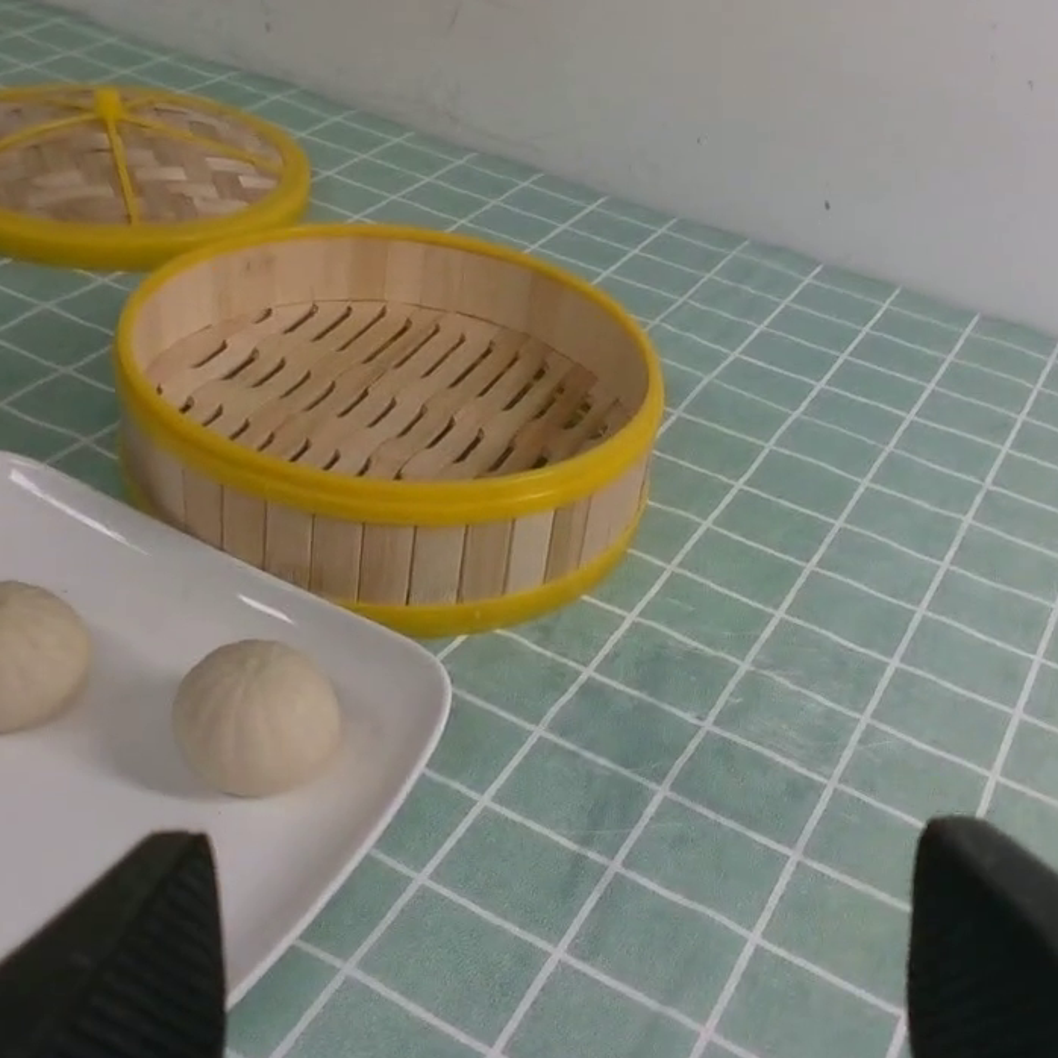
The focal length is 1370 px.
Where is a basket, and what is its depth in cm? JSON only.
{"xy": [388, 384], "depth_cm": 62.2}
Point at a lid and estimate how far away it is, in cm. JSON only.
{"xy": [78, 176], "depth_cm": 76.2}
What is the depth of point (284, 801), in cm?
44.0
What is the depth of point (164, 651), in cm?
49.1
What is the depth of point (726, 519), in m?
0.617
